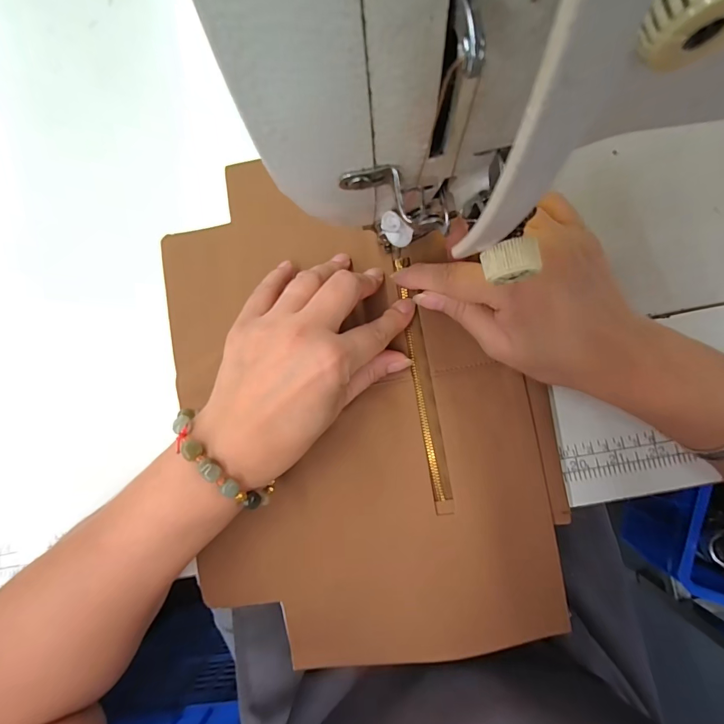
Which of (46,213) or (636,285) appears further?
(46,213)

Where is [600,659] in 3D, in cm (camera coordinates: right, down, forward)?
(21.8, 27.3, 34.7)

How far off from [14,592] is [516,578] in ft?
0.956

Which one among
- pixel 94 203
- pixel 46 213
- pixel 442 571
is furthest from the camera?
pixel 94 203

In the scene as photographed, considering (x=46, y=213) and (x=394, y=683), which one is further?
(x=46, y=213)

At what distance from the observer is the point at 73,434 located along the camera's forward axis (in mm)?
416

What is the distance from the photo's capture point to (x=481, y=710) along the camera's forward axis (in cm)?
21.2

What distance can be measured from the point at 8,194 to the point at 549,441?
19.64 inches

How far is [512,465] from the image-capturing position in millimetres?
246

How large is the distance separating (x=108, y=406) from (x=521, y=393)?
17.73 inches

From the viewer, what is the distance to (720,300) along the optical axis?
9.82 inches

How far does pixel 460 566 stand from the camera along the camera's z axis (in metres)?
0.243

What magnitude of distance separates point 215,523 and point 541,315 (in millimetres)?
208

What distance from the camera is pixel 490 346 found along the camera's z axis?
8.98 inches

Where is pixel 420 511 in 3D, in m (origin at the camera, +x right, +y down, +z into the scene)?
(0.038, 0.098, 0.249)

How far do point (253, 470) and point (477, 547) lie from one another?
151 mm

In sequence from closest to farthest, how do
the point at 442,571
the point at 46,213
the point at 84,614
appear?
the point at 84,614 → the point at 442,571 → the point at 46,213

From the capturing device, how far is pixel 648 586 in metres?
0.861

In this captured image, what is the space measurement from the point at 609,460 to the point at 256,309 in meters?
0.247

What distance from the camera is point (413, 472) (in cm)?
25.3

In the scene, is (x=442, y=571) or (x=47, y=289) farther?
(x=47, y=289)

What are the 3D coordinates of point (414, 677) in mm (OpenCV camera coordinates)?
(34, 205, 246)

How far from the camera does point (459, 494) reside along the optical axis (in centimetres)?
24.7
